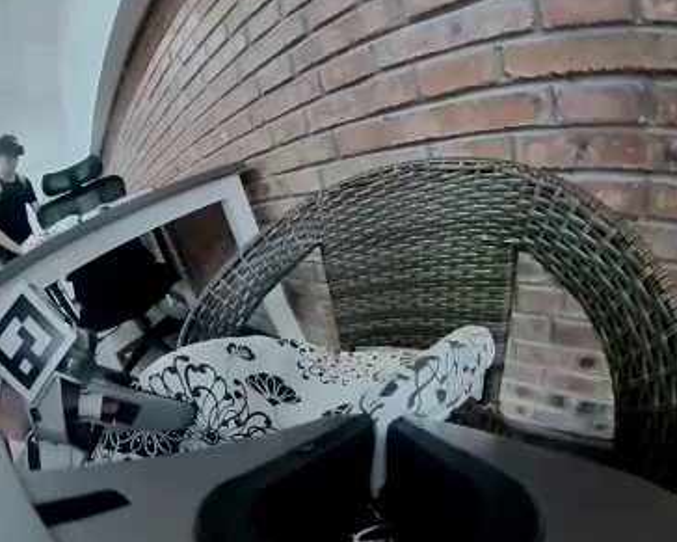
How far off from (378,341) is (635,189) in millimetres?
418

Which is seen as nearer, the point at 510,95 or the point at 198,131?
the point at 510,95

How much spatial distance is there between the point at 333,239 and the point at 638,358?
0.376 m

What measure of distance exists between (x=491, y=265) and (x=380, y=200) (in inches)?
6.81

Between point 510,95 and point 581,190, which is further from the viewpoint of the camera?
point 510,95

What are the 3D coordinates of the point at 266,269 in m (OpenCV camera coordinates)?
(-0.111, -0.003, 0.435)

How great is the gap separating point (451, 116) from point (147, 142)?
1455 mm

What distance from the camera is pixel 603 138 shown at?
230mm

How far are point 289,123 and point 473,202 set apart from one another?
44.1 centimetres

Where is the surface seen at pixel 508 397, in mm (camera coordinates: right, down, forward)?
(363, 279, 510)

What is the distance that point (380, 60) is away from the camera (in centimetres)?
37.6

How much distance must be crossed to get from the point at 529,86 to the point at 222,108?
72.8 centimetres

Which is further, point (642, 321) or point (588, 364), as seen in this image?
point (588, 364)

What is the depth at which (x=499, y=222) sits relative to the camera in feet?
0.884

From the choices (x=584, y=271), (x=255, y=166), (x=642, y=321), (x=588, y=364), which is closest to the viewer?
(x=642, y=321)

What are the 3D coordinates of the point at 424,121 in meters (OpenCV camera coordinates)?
(0.124, -0.225, 0.380)

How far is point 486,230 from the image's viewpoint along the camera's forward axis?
0.285 metres

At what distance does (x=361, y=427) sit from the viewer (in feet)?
0.311

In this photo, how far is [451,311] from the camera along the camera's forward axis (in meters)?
0.341

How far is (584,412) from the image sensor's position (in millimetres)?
391

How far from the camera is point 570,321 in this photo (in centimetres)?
35.5

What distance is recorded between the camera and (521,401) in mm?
490

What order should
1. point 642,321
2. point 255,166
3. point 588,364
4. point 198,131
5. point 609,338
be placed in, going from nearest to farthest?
point 642,321
point 609,338
point 588,364
point 255,166
point 198,131
